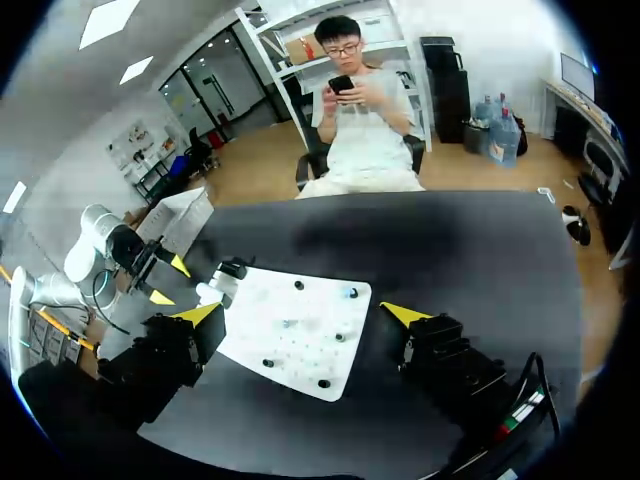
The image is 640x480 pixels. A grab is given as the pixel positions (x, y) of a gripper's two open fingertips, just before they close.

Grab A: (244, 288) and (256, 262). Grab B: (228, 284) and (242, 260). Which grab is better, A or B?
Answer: B

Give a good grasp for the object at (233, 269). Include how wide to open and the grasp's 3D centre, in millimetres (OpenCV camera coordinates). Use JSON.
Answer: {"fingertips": [[230, 282], [241, 262]], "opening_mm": 44, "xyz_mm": [-131, 72, 366]}

